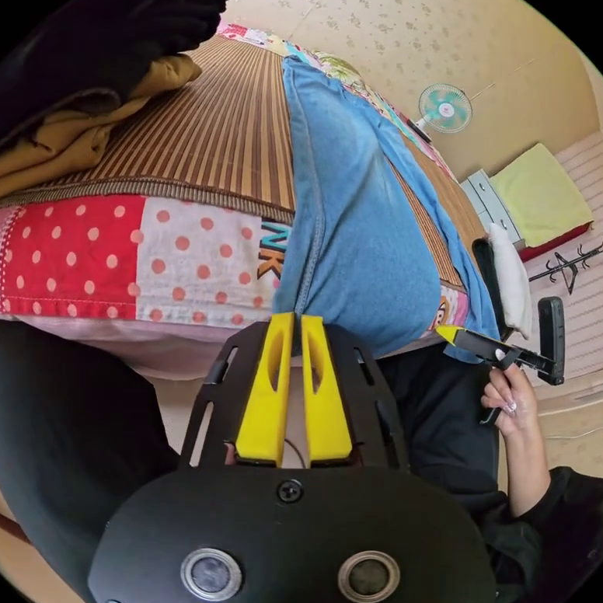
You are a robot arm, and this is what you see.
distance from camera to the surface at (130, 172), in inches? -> roughly 7.8 inches
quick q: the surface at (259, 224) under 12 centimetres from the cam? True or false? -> false
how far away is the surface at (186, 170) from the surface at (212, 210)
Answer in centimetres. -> roughly 7.5 centimetres
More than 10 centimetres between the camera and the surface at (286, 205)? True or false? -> true
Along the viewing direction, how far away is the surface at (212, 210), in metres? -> roughly 0.248 metres
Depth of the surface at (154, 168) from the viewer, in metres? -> roughly 0.217 metres
